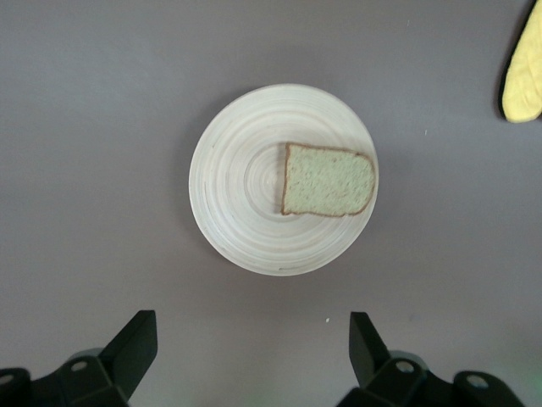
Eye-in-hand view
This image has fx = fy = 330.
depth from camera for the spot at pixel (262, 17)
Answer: Depth: 478 millimetres.
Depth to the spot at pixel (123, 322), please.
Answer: The depth is 559 millimetres.
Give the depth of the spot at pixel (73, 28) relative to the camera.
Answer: 434 millimetres.
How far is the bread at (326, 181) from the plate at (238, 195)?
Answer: approx 141 millimetres
